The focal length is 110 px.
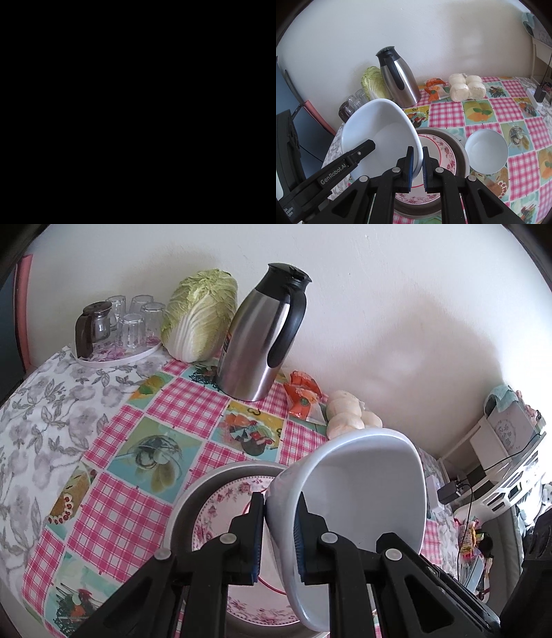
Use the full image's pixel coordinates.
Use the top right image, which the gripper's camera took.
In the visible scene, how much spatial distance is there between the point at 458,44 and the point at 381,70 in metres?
0.38

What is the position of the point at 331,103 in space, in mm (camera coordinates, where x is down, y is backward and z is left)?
(-181, -841, 877)

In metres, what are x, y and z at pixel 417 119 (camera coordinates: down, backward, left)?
(-0.009, -0.405, -0.005)

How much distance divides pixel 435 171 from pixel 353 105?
58.8cm

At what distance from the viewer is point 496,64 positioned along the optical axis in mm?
395

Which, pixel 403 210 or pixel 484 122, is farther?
pixel 484 122

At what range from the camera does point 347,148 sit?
129 mm

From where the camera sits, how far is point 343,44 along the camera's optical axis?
409 millimetres

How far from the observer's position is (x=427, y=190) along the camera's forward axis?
0.06 meters

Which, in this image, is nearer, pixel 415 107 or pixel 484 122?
pixel 484 122

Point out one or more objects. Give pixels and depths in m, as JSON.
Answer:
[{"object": "steel thermos jug", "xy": [400, 82], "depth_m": 0.341}, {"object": "plate", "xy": [445, 151], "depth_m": 0.243}, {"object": "smaller white bowl", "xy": [486, 151], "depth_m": 0.216}, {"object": "orange packet", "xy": [433, 87], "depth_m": 0.429}, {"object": "cabbage", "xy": [372, 82], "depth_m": 0.427}]

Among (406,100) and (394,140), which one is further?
(406,100)

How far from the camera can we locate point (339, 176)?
0.06 m

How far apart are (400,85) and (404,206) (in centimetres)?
35.6

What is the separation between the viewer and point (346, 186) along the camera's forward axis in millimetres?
298

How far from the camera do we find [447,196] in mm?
50

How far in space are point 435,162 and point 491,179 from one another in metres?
0.22

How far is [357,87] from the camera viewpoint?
0.66 metres
